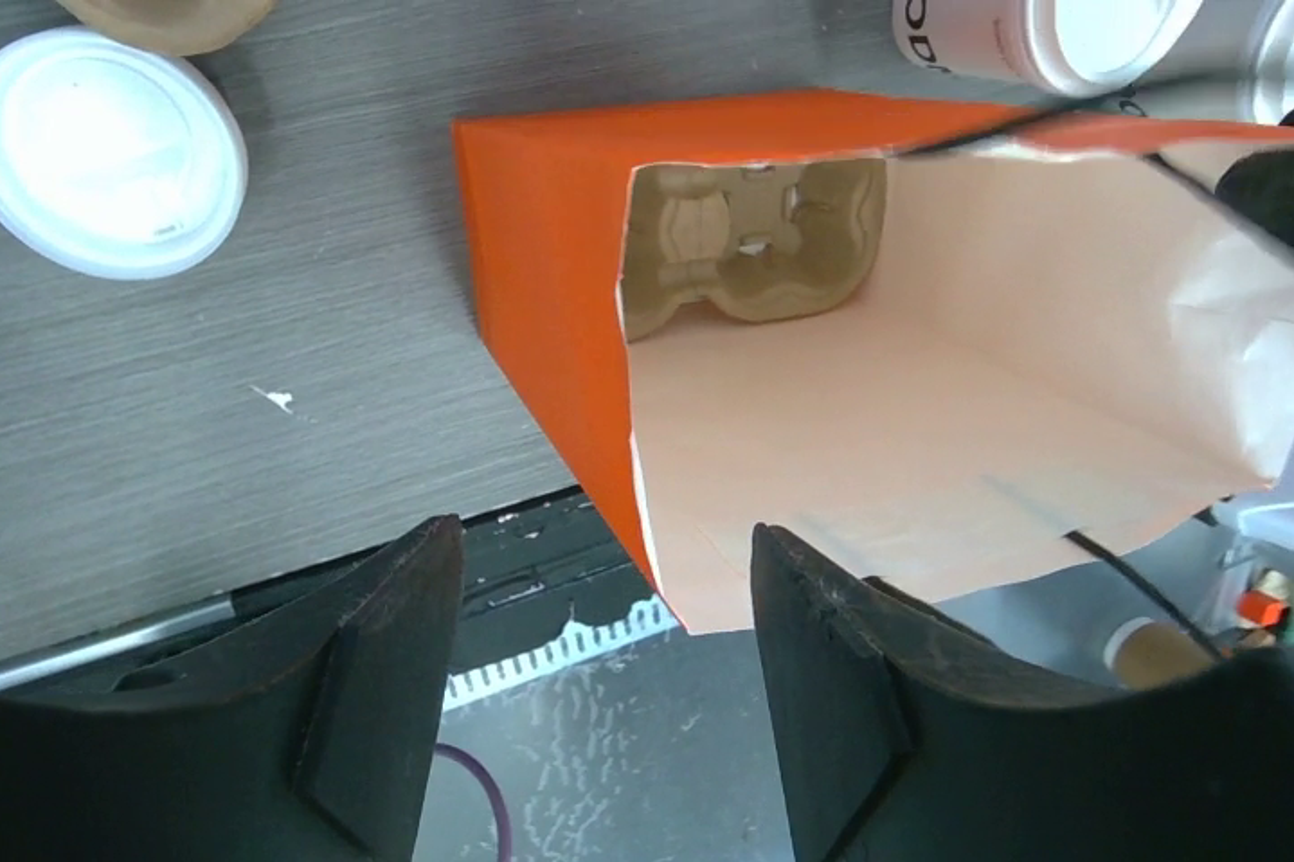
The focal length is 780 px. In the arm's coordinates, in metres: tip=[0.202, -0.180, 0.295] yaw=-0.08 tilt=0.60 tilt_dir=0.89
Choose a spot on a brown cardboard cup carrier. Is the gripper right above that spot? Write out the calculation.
Brown cardboard cup carrier: pixel (754, 234)
Where the gripper would land: (407, 273)
Offset right in the image: about 0.177 m
Offset up in the image: about 0.016 m
Image right, in the arm's axes = (cos(yaw), sin(yaw)) = (cos(-0.08), sin(-0.08)) = (0.997, -0.080)
Image up, in the arm's axes = (-sin(yaw), cos(yaw)) = (0.080, 0.997)
Move = offset right * image right + offset up * image up = 0.177 * (0.997, -0.080) + 0.016 * (0.080, 0.997) = (0.178, 0.002) m
New position = tip + move = (0.202, -0.180) + (0.178, 0.002) = (0.380, -0.178) m
Length of the move = sqrt(0.178^2 + 0.002^2) = 0.178 m
Lined up (within 0.02 m)? 0.178 >= 0.02, so no
